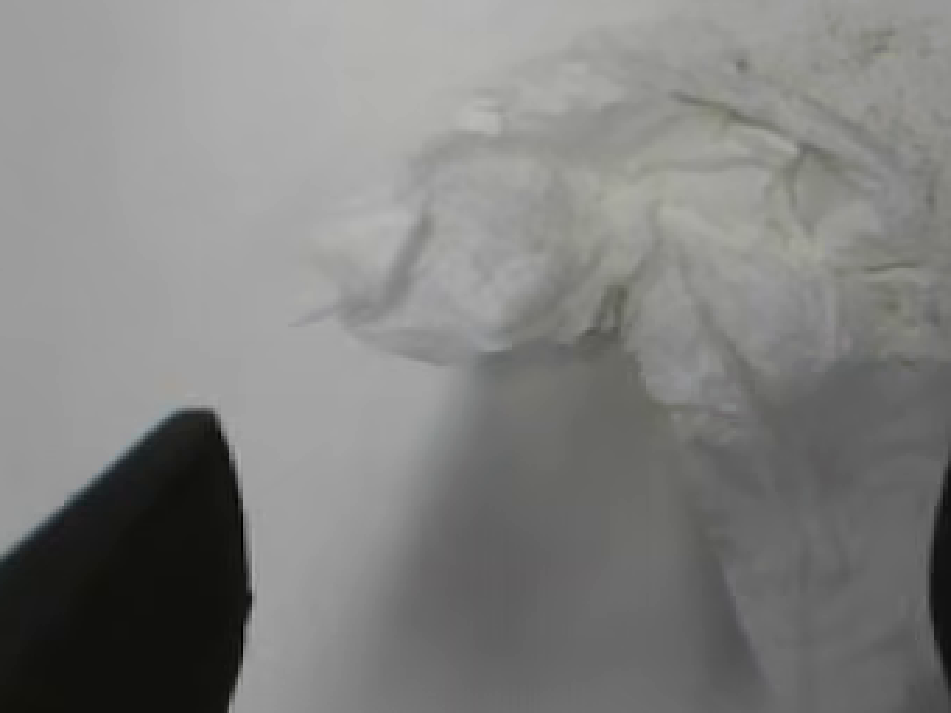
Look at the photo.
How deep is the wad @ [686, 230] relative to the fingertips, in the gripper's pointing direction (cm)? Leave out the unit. 5.5
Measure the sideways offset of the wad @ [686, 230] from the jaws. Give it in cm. right 1.3
